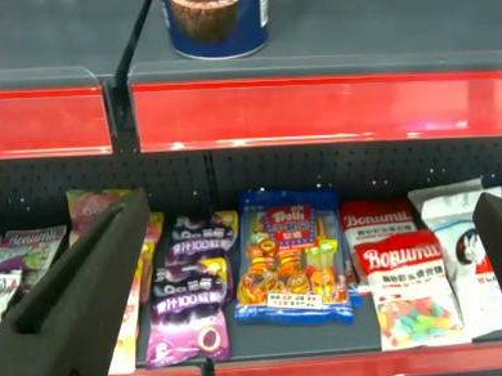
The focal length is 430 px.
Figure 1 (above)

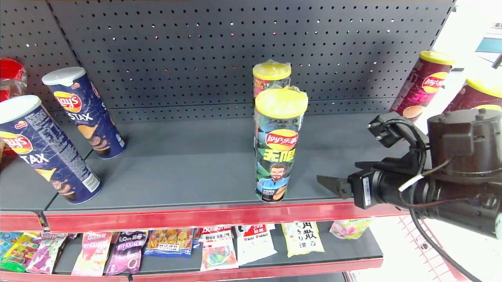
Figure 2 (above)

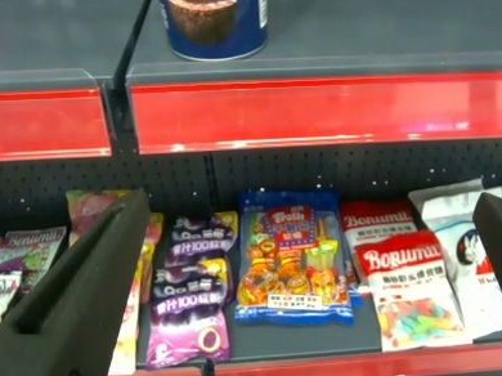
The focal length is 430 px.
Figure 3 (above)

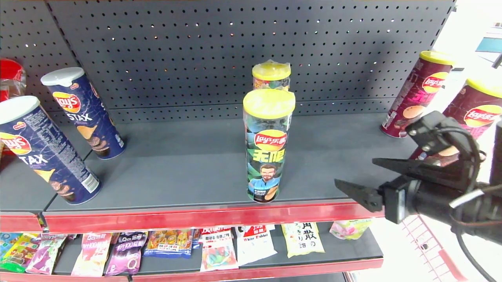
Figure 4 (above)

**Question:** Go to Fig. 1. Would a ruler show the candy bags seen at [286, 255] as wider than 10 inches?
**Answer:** No.

